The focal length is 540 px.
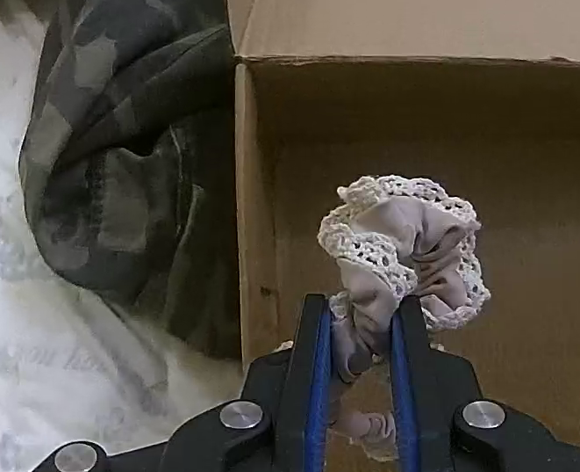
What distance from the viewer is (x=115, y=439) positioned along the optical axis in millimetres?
266

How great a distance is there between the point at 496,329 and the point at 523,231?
0.186 ft

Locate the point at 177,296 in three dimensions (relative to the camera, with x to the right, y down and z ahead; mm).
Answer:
(-57, 31, 268)

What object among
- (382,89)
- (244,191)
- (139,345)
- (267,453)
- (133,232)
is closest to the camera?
(267,453)

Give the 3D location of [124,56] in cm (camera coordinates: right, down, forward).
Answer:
(-9.4, -9.6, 27.8)

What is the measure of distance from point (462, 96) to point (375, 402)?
13.4 cm

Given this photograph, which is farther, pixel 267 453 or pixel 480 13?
pixel 480 13

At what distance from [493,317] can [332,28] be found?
0.173 metres

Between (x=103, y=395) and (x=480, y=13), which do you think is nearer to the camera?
(x=480, y=13)

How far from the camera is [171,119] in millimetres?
289

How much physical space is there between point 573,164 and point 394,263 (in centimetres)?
22.7

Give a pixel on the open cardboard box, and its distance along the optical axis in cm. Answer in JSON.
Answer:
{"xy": [540, 61], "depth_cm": 18.6}

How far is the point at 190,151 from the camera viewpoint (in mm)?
280

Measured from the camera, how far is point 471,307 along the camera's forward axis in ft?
0.430

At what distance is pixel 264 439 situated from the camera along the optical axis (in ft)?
0.270

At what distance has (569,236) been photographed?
280 millimetres

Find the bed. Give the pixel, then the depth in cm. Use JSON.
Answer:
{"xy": [13, 324], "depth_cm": 29.5}

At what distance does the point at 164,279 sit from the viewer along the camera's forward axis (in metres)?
0.269

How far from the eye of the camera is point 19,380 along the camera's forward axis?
0.281m

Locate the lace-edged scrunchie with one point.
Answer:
[410, 250]
